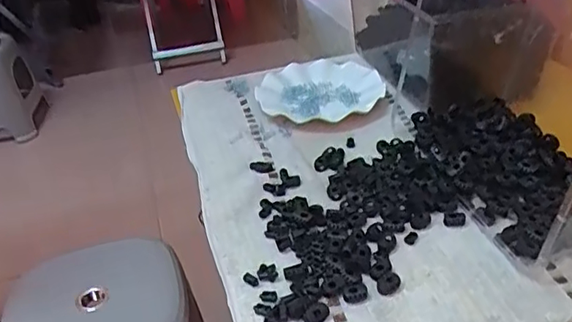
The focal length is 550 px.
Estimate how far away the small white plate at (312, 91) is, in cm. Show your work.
Edges: (254, 92), (386, 89)
Actual span ≈ 18.8 cm
Span in pixels = √((386 − 254)² + (92 − 89)²) = 132 px
Distance = focal length × actual span ÷ span in pixels = 550 × 18.8 ÷ 132 = 78.3 cm
